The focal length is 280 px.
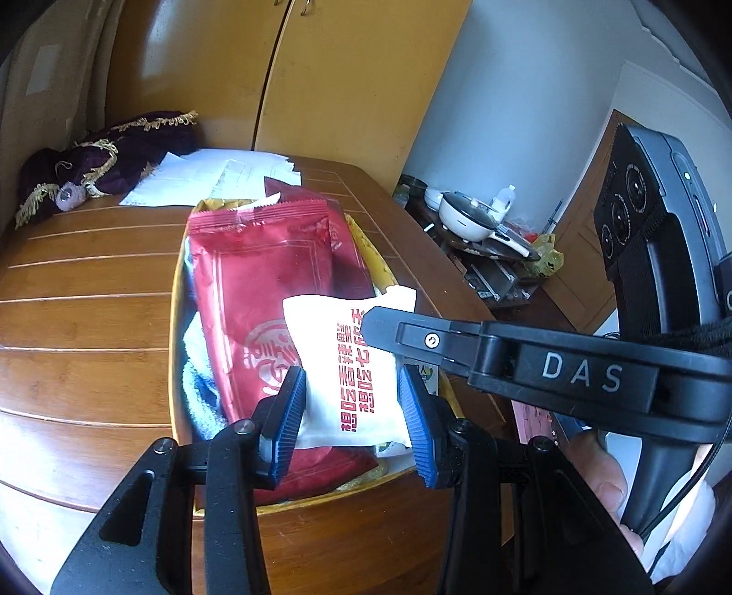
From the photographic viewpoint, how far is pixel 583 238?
1898 millimetres

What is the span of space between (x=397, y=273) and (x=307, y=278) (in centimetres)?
22.2

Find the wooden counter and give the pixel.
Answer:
(83,321)

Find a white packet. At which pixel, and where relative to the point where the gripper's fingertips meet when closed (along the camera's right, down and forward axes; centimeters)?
(348, 366), offset (-0.1, -0.5, -0.8)

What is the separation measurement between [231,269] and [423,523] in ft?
0.683

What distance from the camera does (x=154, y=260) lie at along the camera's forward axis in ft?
0.801

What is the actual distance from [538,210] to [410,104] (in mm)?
1928

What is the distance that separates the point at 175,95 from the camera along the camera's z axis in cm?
40.8

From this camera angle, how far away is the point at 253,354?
0.426ft

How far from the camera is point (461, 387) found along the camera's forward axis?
0.827 feet

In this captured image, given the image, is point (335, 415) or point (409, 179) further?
point (409, 179)

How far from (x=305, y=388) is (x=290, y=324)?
0.117 feet

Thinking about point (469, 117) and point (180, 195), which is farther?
point (469, 117)

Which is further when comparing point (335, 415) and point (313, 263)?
point (313, 263)

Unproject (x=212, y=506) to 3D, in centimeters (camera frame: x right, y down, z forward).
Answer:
(-3.1, 4.5, 4.4)

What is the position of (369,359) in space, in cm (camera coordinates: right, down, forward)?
(0.8, 2.7, 12.6)

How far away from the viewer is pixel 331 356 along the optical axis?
0.410ft

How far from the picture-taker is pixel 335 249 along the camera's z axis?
0.223 meters

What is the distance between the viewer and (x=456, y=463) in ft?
0.210
